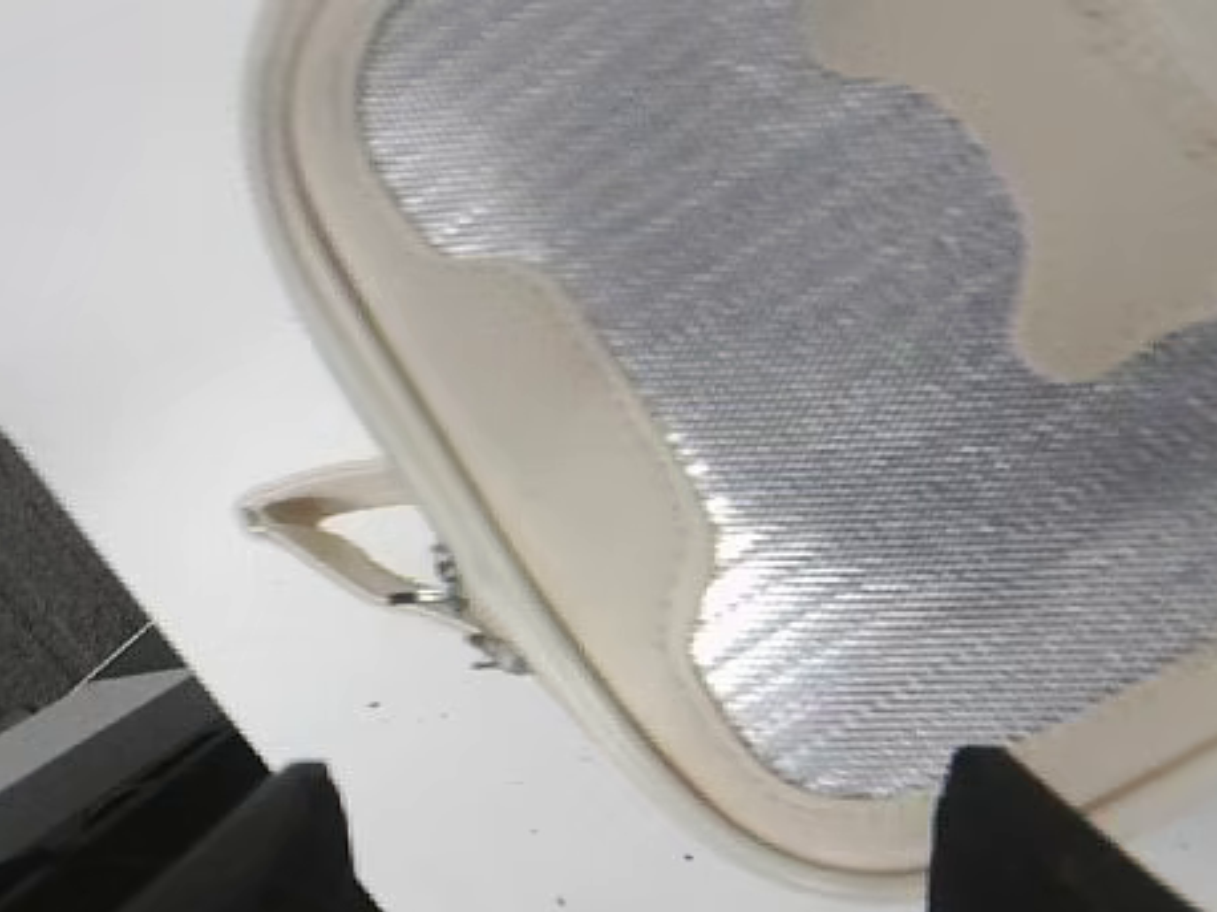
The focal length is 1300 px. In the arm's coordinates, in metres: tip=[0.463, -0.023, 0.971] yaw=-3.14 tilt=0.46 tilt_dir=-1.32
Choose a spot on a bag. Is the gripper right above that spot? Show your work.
Bag: at (872, 386)
Going straight down, the gripper lands at: (694, 772)
Offset right in the picture ≈ 0.026 m
Offset up in the picture ≈ 0.056 m
Picture right, in the arm's axes = (cos(yaw), sin(yaw)) = (cos(-3.14), sin(-3.14)) = (-1.000, -0.002)
Picture up, in the arm's axes = (-sin(yaw), cos(yaw)) = (0.002, -1.000)
Move = offset right × picture right + offset up × picture up = 0.026 × (-1.000, -0.002) + 0.056 × (0.002, -1.000) = (-0.026, -0.056) m
Goal = tip + move = (0.463, -0.023) + (-0.026, -0.056) = (0.437, -0.079) m
Length of the move = √((-0.026)² + (-0.056)²) = 0.062 m
Lined up (within 0.02 m)? 0.062 ≥ 0.02, so no
